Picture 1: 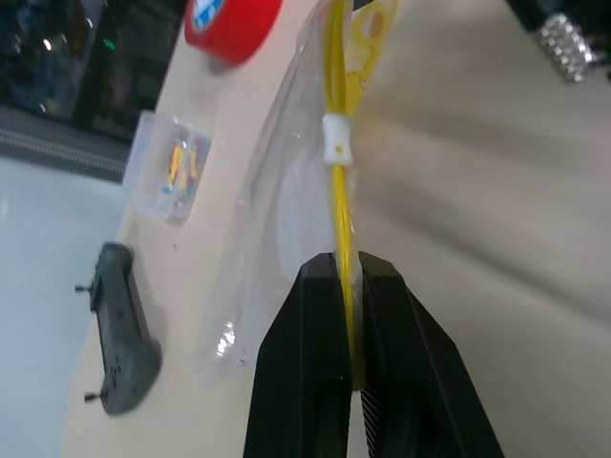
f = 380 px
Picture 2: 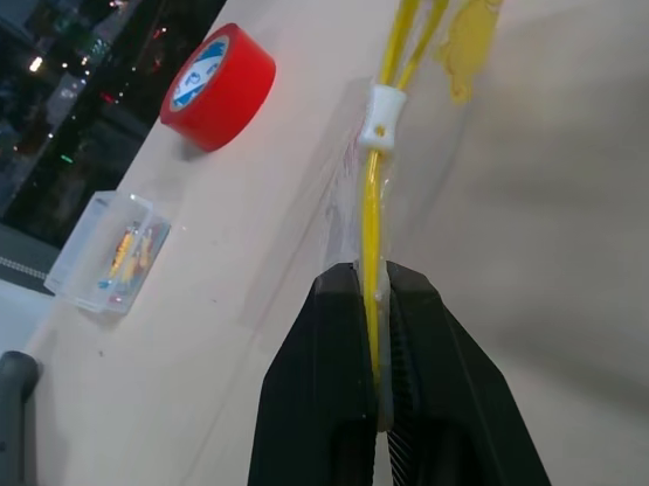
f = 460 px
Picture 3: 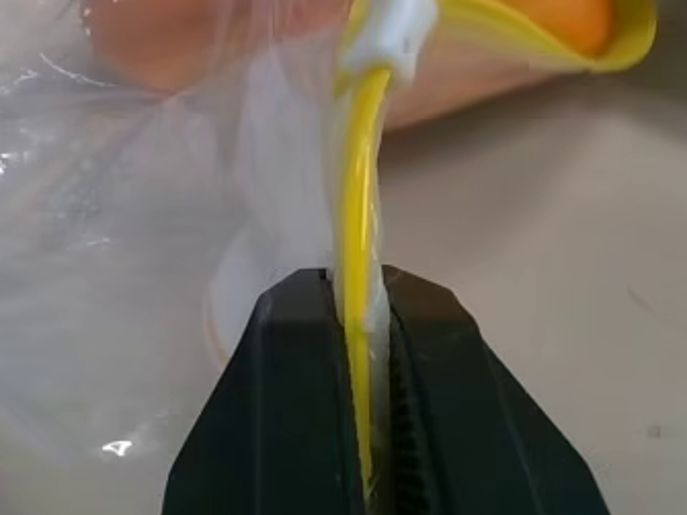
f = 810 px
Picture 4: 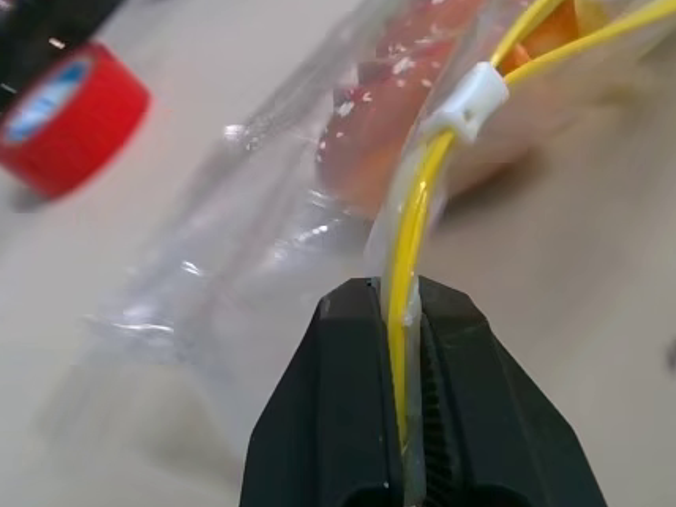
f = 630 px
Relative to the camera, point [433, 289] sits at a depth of 84 mm.
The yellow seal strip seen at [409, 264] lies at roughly 85 mm from the camera.
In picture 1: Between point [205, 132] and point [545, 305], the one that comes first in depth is point [545, 305].
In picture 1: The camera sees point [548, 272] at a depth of 141 mm.
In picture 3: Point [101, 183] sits 191 mm from the camera.
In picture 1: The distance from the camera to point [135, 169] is 431 mm.
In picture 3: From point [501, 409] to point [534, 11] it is 108 mm.
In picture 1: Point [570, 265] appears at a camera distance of 136 mm.
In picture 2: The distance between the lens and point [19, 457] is 345 mm.
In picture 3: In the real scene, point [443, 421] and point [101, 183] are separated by 142 mm, point to point.
